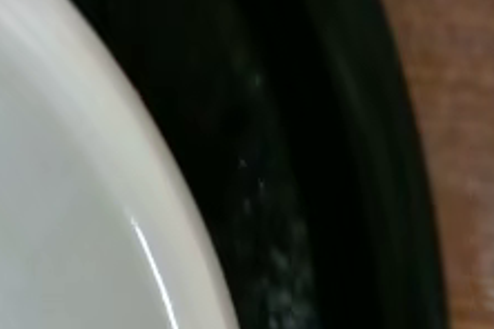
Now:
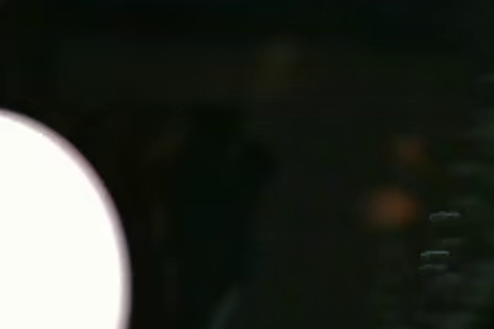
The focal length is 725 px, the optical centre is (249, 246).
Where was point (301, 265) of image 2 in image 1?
out of view
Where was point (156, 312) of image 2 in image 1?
out of view
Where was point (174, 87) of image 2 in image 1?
out of view
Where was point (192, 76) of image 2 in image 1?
out of view
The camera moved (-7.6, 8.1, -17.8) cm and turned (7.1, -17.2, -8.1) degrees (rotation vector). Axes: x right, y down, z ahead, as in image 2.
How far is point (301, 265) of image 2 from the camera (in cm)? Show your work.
In image 1: out of view, so can't triangulate
Depth by eye ≈ 32.0 cm
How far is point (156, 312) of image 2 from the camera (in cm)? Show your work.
In image 1: out of view, so can't triangulate
Depth by eye ≈ 34.7 cm
